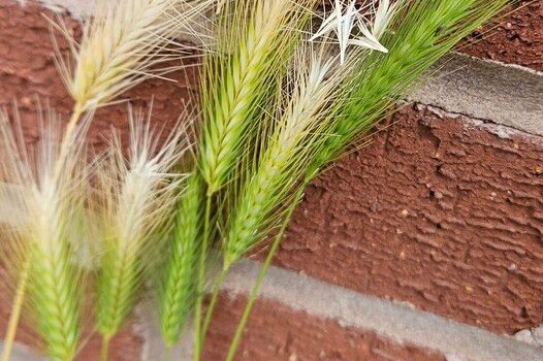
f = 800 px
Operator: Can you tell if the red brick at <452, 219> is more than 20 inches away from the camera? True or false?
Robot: False.
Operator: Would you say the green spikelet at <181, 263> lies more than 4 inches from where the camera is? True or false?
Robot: True.
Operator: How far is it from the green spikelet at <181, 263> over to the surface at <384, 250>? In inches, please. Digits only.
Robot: 2.4
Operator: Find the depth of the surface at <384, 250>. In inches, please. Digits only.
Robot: 9.5
